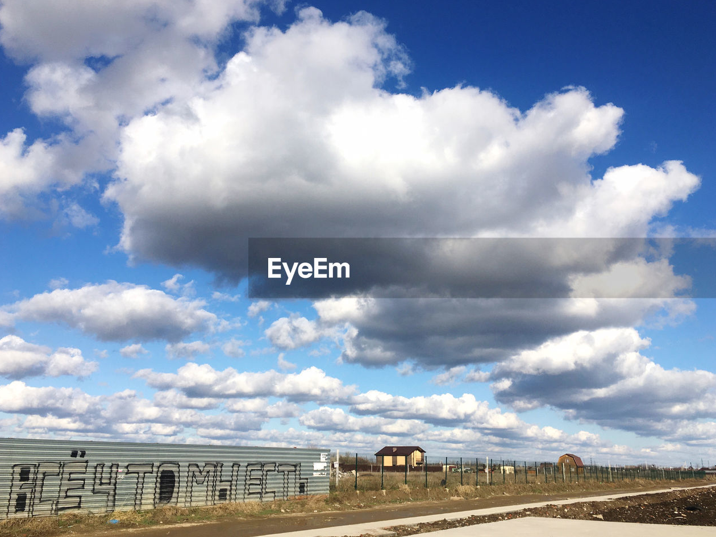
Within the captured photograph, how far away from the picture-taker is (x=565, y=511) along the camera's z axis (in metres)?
26.0

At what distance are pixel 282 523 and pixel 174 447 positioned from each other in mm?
6891

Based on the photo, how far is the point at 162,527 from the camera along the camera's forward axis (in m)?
21.5

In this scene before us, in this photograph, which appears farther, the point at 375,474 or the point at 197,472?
the point at 375,474

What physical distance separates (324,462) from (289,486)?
3.29 meters

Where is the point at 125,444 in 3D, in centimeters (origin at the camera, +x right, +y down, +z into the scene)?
(-1018, 774, 2457)

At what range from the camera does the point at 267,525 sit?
21764mm

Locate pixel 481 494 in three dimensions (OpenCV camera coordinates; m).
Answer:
(9.00, 16.56, 41.11)

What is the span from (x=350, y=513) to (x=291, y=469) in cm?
572

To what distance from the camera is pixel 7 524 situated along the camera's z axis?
19.4m

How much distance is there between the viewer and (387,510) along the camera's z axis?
1152 inches

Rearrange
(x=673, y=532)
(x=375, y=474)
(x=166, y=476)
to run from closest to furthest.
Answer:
(x=673, y=532), (x=166, y=476), (x=375, y=474)

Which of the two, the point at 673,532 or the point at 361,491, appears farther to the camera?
the point at 361,491

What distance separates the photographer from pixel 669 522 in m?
21.0

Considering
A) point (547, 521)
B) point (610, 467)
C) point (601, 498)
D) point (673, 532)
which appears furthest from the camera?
point (610, 467)

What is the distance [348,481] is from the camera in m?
38.7

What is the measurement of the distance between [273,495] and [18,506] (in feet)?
43.1

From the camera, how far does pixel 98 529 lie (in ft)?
67.7

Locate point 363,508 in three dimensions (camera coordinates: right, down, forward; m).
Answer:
(0.28, 12.79, 29.80)

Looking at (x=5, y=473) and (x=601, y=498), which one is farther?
(x=601, y=498)

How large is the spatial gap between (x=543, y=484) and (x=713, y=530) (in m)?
36.5

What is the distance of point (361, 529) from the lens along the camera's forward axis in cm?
1992

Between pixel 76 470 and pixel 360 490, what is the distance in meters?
18.0
